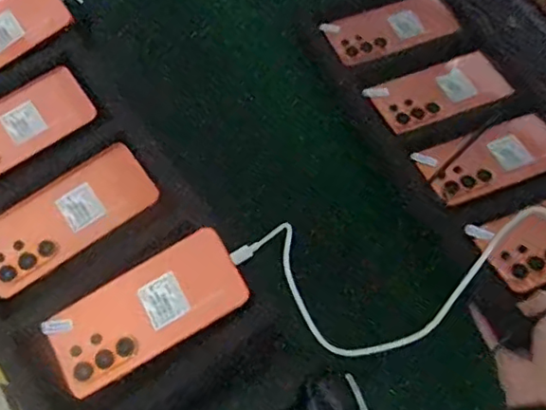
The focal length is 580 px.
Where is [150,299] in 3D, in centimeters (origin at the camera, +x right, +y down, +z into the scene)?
(-10.6, 8.1, 50.2)

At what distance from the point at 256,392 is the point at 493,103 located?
41.4cm

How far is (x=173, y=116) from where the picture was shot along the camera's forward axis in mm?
583

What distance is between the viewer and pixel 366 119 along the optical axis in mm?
656

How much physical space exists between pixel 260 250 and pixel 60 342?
18.8cm

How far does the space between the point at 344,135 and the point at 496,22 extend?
0.24m

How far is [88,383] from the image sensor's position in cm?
48.6

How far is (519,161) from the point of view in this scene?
2.051 ft

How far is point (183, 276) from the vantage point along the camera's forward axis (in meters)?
0.51

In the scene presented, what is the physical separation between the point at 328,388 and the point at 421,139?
29.1cm

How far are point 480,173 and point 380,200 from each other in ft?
0.38

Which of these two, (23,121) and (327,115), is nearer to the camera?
(23,121)

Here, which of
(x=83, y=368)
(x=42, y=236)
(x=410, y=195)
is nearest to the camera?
(x=83, y=368)

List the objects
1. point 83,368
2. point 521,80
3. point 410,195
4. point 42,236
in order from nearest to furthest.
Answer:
point 83,368, point 42,236, point 410,195, point 521,80

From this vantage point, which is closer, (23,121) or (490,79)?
(23,121)

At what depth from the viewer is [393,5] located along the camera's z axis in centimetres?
75.5

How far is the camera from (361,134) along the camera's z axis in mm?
640

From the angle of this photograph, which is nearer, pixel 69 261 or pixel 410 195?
pixel 69 261

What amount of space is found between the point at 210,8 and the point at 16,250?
1.065 ft

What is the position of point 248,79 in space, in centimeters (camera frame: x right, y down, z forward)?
(-2.6, -13.4, 62.3)

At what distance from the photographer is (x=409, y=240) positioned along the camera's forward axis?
57.3 centimetres

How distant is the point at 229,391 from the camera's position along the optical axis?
0.54 meters

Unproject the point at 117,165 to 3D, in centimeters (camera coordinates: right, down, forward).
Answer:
(-15.1, -3.8, 56.3)
